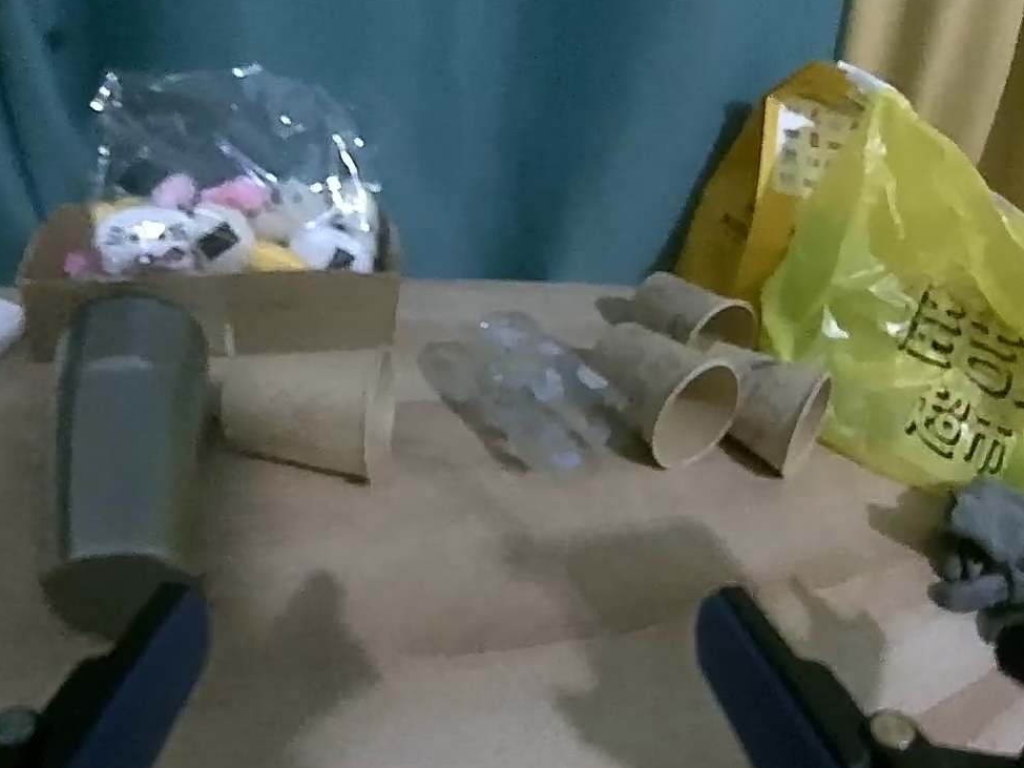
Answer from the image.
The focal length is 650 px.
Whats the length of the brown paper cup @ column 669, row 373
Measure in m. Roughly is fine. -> 0.10 m
